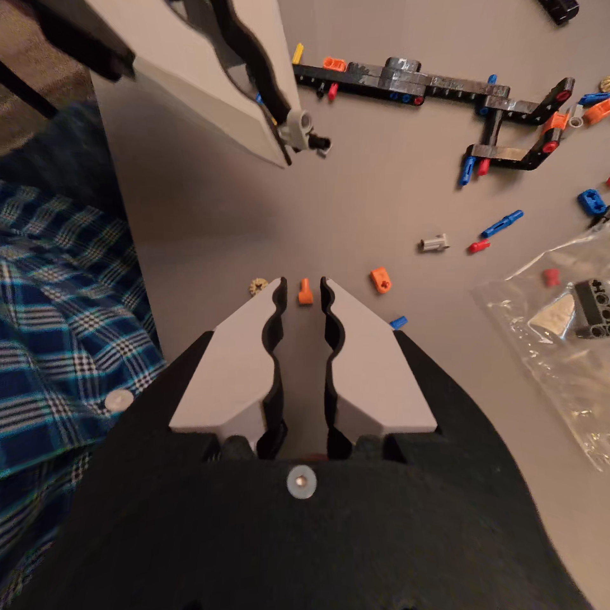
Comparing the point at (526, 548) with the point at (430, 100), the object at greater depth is the point at (430, 100).
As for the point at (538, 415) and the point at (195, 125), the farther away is the point at (195, 125).
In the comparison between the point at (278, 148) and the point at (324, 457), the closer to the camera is the point at (278, 148).
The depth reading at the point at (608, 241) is 0.143 metres.
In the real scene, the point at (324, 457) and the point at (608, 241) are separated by 0.202 metres, point to point.
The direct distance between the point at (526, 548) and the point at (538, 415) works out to 0.134 metres.
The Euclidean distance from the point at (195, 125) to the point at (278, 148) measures 0.113 metres.
